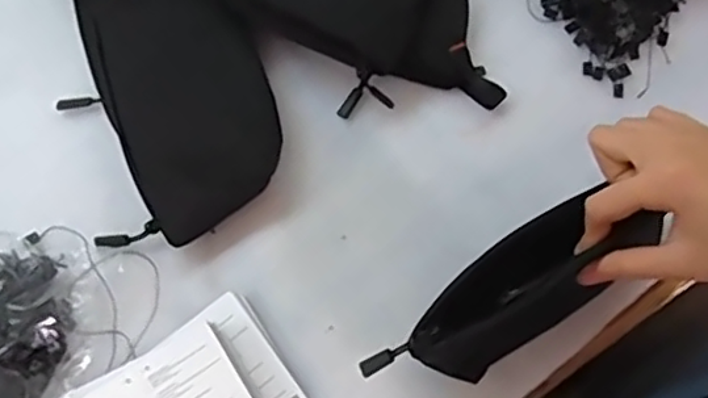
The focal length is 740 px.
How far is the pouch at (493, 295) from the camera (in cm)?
42.9
